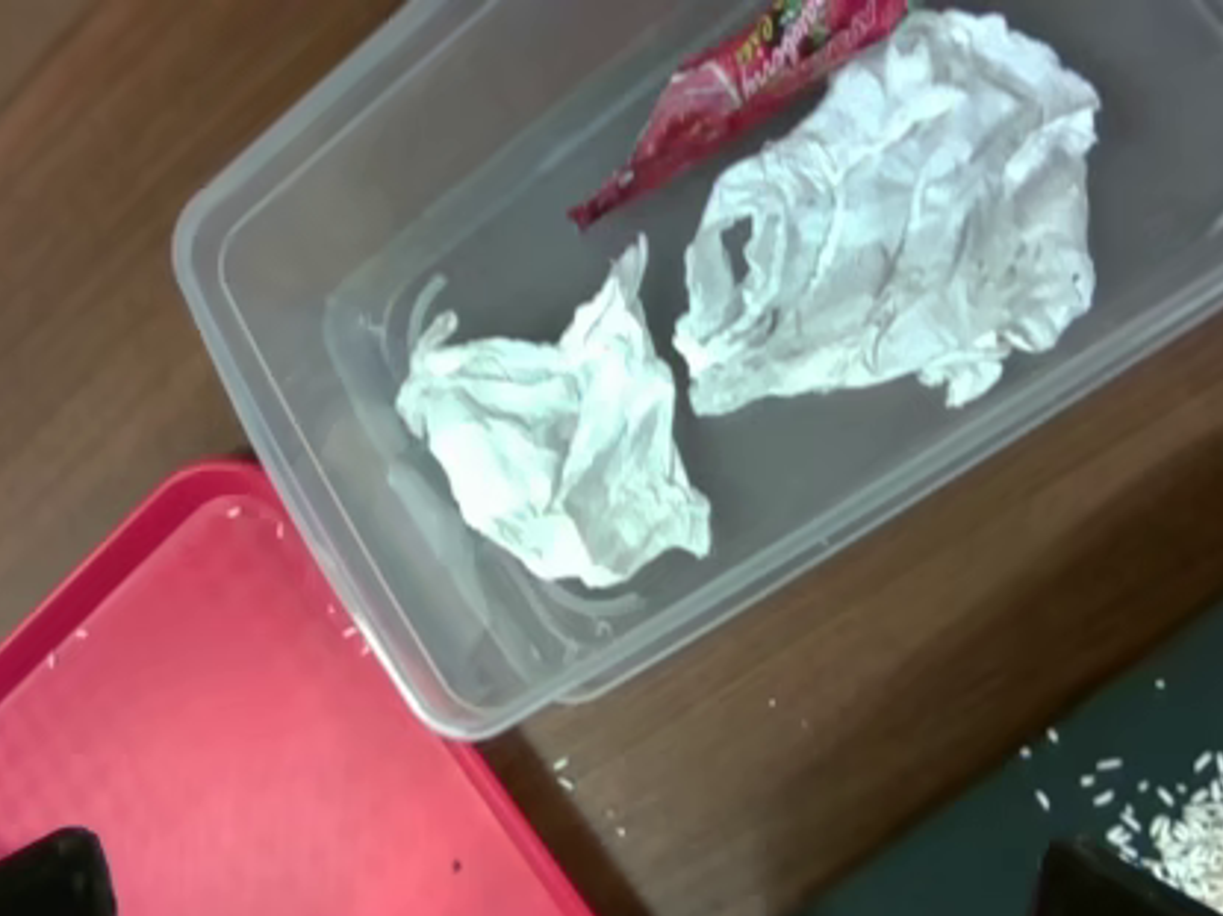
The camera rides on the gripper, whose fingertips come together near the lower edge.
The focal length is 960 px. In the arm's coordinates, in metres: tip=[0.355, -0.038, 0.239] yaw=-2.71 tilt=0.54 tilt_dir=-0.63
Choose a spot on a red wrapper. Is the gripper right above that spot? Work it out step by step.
Red wrapper: at (732, 86)
Where the gripper would land: (773, 657)
Error right in the image ~ -0.011 m
Error up in the image ~ 0.190 m
Image right, in the arm's axes = (cos(yaw), sin(yaw)) = (cos(-2.71), sin(-2.71)) = (-0.908, -0.418)
Image up, in the arm's axes = (-sin(yaw), cos(yaw)) = (0.418, -0.908)
Move = error right * image right + error up * image up = -0.011 * (-0.908, -0.418) + 0.190 * (0.418, -0.908) = (0.089, -0.168) m
Target = tip + move = (0.355, -0.038) + (0.089, -0.168) = (0.444, -0.206) m
Distance to move = sqrt(0.089**2 + (-0.168)**2) = 0.190 m
Lined up (within 0.02 m)? 0.190 >= 0.02, so no
